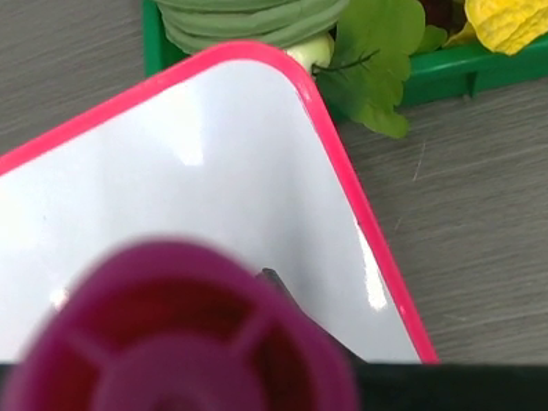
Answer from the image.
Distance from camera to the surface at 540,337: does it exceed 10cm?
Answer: Yes.
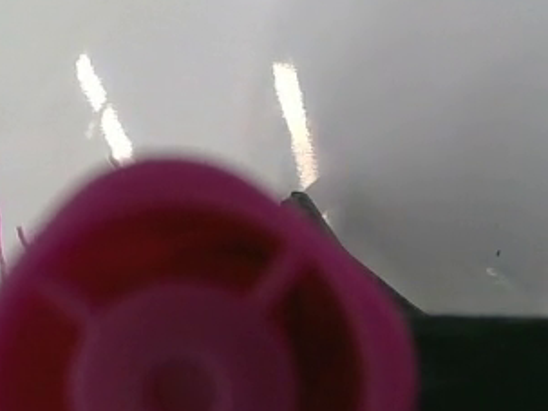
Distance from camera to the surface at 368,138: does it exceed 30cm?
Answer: No.
